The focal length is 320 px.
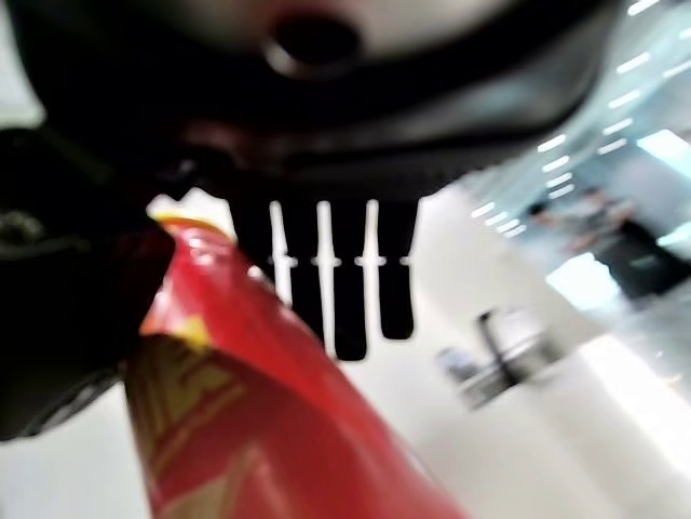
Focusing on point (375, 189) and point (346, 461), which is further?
point (375, 189)

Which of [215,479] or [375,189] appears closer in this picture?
[215,479]

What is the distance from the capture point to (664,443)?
0.278m

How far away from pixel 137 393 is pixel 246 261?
4.4cm

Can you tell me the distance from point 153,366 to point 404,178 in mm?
66

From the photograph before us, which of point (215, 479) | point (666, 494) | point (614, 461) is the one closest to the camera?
point (215, 479)

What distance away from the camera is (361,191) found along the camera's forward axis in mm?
81

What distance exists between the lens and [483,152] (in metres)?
0.063

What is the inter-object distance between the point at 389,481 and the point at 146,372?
0.051 meters

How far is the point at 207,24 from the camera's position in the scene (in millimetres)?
39

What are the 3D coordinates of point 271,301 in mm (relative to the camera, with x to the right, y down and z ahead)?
(-18, 8, 83)

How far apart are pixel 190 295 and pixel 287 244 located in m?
0.037

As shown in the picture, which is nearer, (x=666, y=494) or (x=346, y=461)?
(x=346, y=461)

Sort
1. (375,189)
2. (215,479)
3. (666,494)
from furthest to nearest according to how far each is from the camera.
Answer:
(666,494), (375,189), (215,479)

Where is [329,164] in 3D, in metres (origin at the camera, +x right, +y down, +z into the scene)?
(-0.003, -0.022, 0.067)

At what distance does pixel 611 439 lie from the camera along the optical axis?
341 mm

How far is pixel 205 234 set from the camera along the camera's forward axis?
0.103 m

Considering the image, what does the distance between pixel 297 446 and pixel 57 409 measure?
1.84 inches

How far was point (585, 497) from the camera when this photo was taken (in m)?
0.287

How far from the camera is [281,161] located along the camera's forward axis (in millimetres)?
61

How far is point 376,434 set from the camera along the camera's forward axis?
0.058 metres

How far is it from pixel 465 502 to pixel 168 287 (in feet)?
1.809

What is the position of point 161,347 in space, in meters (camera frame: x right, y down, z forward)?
(-0.037, 0.016, 0.067)
